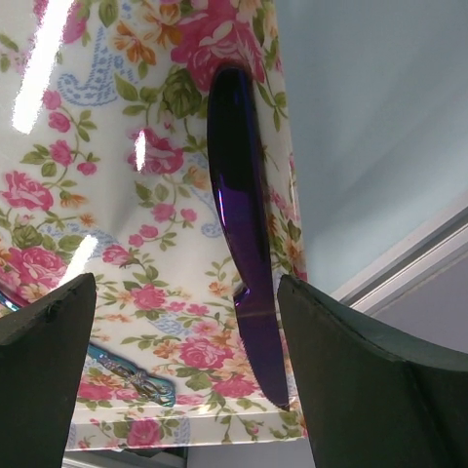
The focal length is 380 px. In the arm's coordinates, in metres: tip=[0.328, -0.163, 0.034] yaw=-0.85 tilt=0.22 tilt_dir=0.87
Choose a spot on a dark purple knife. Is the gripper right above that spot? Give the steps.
Dark purple knife: pixel (238, 175)
Going straight down, the gripper lands at: (187, 253)
Gap right in the picture: about 0.019 m
Gap up in the picture: about 0.041 m
Picture right, in the arm's axes = (cos(yaw), sin(yaw)) = (cos(-0.85), sin(-0.85)) = (0.660, -0.751)
Picture up, in the arm's axes = (-sin(yaw), cos(yaw)) = (0.751, 0.660)
Move = gap right * picture right + gap up * picture up = 0.019 * (0.660, -0.751) + 0.041 * (0.751, 0.660) = (0.043, 0.013) m
Goal = tip + move = (0.328, -0.163) + (0.043, 0.013) = (0.371, -0.150) m
Distance to move = sqrt(0.043^2 + 0.013^2) = 0.045 m
Lined up (within 0.02 m)? 0.045 >= 0.02, so no
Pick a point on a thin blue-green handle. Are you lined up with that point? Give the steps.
Thin blue-green handle: pixel (124, 374)
Going straight down, the gripper lands at: (187, 253)
Gap right in the picture: about -0.038 m
Gap up in the picture: about -0.097 m
Picture right, in the arm's axes = (cos(yaw), sin(yaw)) = (cos(-0.85), sin(-0.85)) = (0.660, -0.751)
Picture up, in the arm's axes = (-sin(yaw), cos(yaw)) = (0.751, 0.660)
Move = gap right * picture right + gap up * picture up = -0.038 * (0.660, -0.751) + (-0.097) * (0.751, 0.660) = (-0.098, -0.035) m
Goal = tip + move = (0.328, -0.163) + (-0.098, -0.035) = (0.230, -0.198) m
Distance to move = sqrt((-0.098)^2 + (-0.035)^2) = 0.104 m
Lined up (within 0.02 m)? 0.104 >= 0.02, so no
